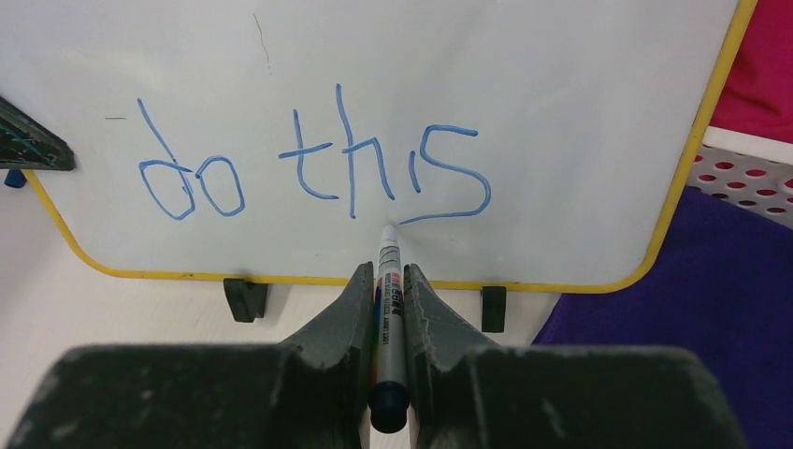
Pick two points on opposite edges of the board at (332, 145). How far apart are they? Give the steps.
Physical size ≈ 32.0 cm
Edges: (69, 145), (698, 145)
Size in pixels = 698 - 69 = 629 px
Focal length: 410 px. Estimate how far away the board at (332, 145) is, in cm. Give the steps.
Depth = focal length · physical size / size in pixels = 410 · 32.0 / 629 = 20.9 cm
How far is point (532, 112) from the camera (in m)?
0.184
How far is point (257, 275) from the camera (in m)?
0.255
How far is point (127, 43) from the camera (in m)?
0.187
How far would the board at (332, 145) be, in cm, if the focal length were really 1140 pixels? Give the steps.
Depth = focal length · physical size / size in pixels = 1140 · 32.0 / 629 = 58.0 cm
